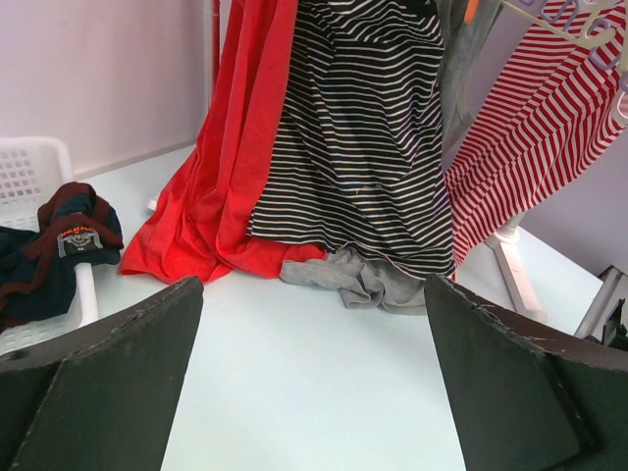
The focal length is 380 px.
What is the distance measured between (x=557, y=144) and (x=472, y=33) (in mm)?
181

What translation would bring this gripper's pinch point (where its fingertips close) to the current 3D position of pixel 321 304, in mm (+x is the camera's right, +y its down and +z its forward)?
(8, 75, 390)

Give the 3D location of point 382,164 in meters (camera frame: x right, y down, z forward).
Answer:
(0.087, -0.100, 0.515)

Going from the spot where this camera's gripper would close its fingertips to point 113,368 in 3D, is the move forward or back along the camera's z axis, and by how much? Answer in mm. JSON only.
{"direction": "back", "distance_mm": 65}

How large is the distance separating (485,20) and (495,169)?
0.187m

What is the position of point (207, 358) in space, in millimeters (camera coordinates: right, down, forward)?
(-131, 144, 457)

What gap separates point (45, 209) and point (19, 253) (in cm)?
6.0

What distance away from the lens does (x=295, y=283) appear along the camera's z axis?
0.554 meters

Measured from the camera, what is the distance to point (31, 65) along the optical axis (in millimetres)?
514

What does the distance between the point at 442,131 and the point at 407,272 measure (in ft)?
0.651

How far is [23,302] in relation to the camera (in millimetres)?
424

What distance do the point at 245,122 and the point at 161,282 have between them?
0.242 metres

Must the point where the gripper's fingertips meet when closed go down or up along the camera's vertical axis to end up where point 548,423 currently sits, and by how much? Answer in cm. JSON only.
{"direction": "down", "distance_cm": 1.7}

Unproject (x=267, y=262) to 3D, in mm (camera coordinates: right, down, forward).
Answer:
(-71, 34, 545)

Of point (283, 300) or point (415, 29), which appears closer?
point (415, 29)

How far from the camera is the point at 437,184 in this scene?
0.529 meters

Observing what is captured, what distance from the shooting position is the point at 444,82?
475 mm

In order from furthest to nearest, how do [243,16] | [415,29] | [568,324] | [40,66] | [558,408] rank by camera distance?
1. [568,324]
2. [40,66]
3. [243,16]
4. [415,29]
5. [558,408]

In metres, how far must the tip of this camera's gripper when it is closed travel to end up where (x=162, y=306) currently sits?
0.058

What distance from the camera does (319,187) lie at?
0.562m

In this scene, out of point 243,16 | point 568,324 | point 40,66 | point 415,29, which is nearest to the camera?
point 415,29

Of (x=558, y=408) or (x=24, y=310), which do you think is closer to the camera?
(x=558, y=408)

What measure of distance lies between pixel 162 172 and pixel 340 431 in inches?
20.39

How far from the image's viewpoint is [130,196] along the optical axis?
62.5 centimetres

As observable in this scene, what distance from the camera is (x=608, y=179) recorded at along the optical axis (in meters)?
0.661

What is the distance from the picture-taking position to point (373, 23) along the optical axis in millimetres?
414

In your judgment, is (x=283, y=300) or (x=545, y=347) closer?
(x=545, y=347)
